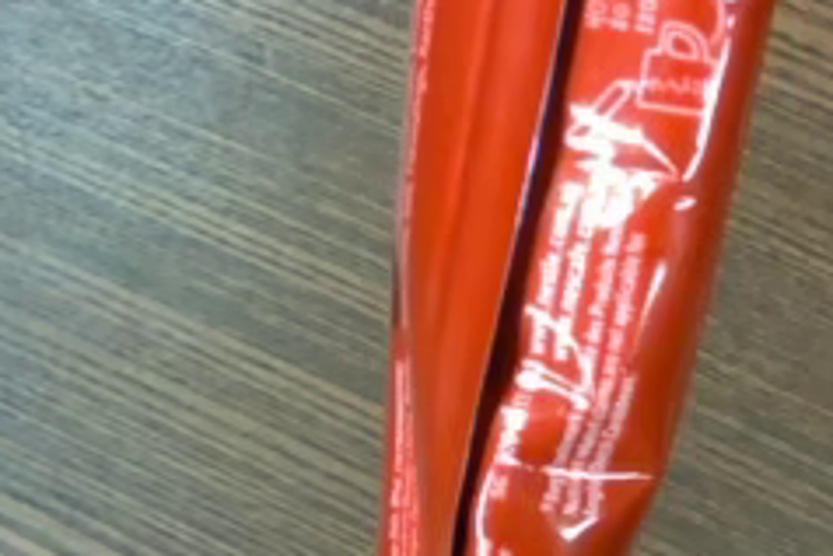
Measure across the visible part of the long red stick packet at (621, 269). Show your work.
Real size ≈ 1.3 cm
Opposite edges: (528, 250), (709, 288)
Size in pixels = √((709 - 528)² + (288 - 250)²) = 185 px
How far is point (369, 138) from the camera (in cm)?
20.8
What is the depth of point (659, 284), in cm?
7.7
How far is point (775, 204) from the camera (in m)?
0.198
